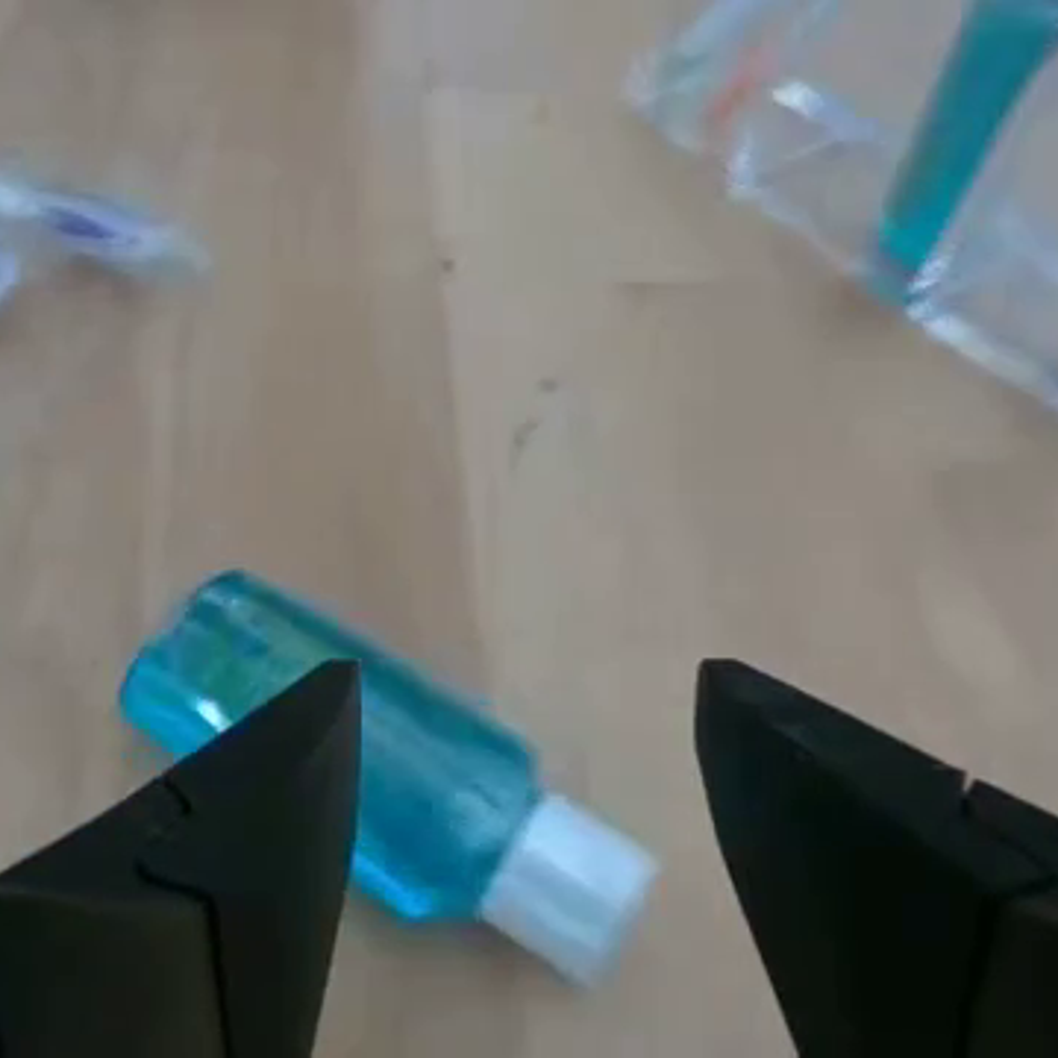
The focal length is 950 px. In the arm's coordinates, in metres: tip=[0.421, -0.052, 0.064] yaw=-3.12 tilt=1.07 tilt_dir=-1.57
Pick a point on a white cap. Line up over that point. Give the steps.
White cap: at (565, 894)
Spot straight below the gripper: (492, 850)
Error right in the picture ≈ 0.011 m
Error up in the picture ≈ -0.006 m
Picture right, in the arm's axes = (cos(yaw), sin(yaw)) = (cos(-3.12), sin(-3.12)) = (-1.000, -0.022)
Picture up, in the arm's axes = (-sin(yaw), cos(yaw)) = (0.022, -1.000)
Move = error right × picture right + error up × picture up = 0.011 × (-1.000, -0.022) + (-0.006) × (0.022, -1.000) = (-0.011, 0.006) m
Target = tip + move = (0.421, -0.052) + (-0.011, 0.006) = (0.410, -0.046) m
Distance to move = √((-0.011)² + 0.006²) = 0.013 m
Lined up already (within 0.02 m)? 0.013 < 0.02, so yes
